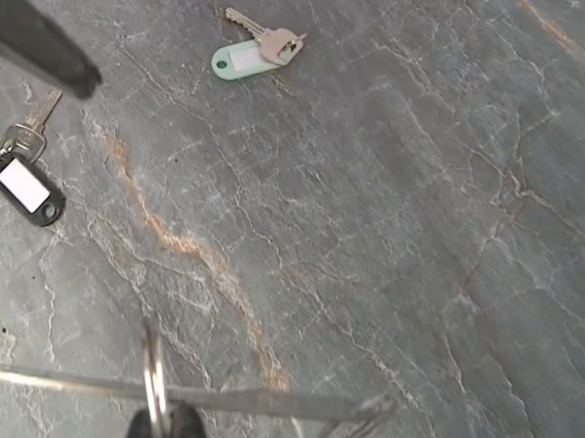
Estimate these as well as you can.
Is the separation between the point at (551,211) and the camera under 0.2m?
no
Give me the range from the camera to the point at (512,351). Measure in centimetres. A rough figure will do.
approximately 30cm
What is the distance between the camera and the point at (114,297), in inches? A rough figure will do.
approximately 11in
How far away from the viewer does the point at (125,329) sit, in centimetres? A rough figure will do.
approximately 27cm
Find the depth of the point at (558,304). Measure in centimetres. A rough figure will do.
approximately 31cm
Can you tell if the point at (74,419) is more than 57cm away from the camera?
no
